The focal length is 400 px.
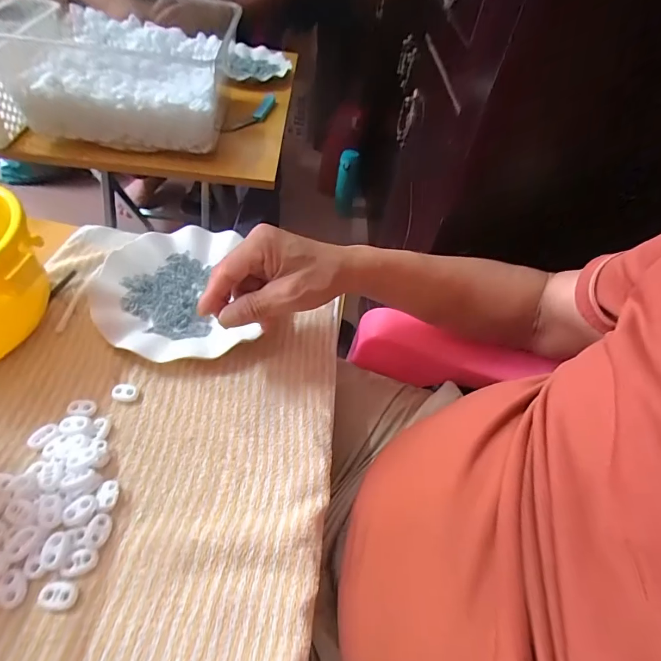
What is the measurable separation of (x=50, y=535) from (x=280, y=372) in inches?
8.16

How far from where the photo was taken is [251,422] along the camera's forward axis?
1.148 feet

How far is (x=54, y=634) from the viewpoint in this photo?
24.8cm

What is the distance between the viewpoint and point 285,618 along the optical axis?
0.264 metres

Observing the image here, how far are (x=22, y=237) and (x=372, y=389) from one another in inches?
13.43

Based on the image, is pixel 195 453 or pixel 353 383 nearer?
pixel 195 453

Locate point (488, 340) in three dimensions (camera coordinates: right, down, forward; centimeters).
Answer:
(17.1, 1.0, 43.1)

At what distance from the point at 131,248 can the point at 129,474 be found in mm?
246

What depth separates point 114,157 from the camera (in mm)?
588

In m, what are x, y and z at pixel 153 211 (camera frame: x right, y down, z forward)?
(-0.525, -0.352, 1.181)

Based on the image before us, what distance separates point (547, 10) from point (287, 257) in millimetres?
439

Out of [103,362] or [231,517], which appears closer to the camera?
[231,517]

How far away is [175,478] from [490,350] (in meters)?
0.335

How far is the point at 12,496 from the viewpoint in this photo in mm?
284

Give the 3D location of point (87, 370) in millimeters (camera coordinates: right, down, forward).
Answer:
(-221, 37, 363)

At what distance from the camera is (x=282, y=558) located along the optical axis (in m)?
0.282

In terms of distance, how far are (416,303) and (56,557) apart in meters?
0.345

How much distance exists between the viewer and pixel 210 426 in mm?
344

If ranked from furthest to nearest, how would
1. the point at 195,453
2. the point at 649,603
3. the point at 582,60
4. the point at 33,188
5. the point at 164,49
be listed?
the point at 33,188, the point at 164,49, the point at 582,60, the point at 195,453, the point at 649,603

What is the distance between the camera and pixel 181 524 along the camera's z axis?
0.958 ft

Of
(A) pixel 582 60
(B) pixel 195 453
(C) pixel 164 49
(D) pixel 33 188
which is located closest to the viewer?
(B) pixel 195 453

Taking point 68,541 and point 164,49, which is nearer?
point 68,541

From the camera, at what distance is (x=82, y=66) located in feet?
1.921
